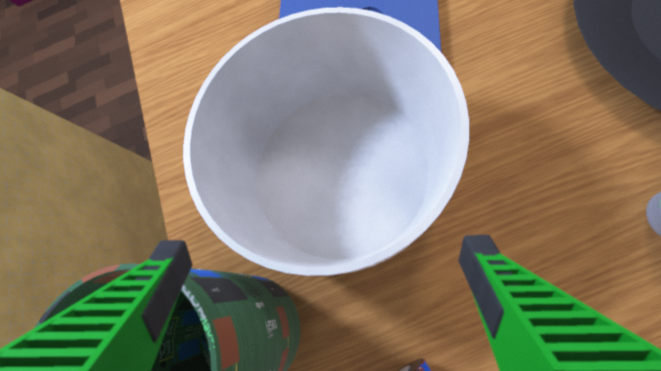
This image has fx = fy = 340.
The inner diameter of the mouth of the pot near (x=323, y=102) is 6.3 inches.
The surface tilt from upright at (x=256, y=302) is 2 deg.
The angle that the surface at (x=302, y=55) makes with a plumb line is 4 deg.
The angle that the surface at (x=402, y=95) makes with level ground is 81 deg.
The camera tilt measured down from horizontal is 72 deg.
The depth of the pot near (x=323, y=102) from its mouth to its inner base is 3.5 inches.
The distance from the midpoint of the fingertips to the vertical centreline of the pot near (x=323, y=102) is 3.1 inches.
